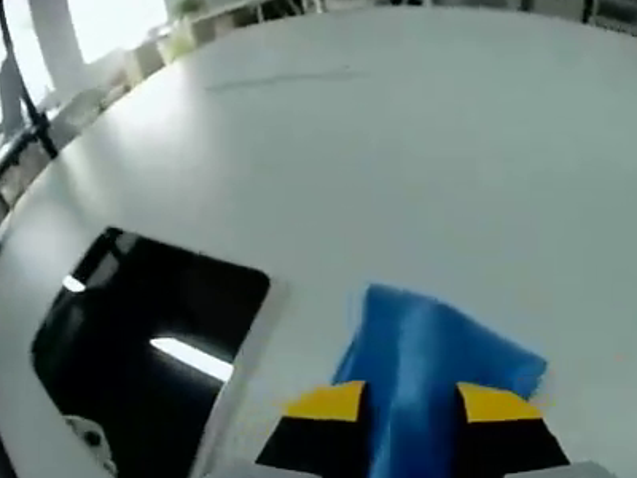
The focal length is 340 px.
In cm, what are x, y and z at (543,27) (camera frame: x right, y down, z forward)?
(46.3, -47.7, 50.7)

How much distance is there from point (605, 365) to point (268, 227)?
8.82 inches

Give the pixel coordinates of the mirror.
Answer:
(147, 348)

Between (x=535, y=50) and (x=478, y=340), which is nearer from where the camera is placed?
(x=478, y=340)

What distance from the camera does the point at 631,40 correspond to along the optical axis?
0.450 m

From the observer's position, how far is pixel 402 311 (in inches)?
5.83

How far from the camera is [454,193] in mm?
214

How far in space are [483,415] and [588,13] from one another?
289.9 cm

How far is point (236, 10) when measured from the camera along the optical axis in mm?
3428

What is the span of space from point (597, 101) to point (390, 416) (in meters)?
0.402

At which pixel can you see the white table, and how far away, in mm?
(537, 164), 214 mm

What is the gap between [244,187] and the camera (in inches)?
10.96

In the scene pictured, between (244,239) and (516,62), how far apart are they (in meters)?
0.423

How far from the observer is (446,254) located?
18.2 centimetres

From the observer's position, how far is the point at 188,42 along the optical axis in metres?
3.201

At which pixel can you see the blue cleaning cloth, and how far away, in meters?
(445, 364), 0.121 meters

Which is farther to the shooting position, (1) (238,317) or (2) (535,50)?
(2) (535,50)

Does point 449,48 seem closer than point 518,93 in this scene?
No

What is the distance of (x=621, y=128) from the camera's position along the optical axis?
0.223 m

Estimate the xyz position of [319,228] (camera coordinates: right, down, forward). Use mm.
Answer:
(1, -7, 222)
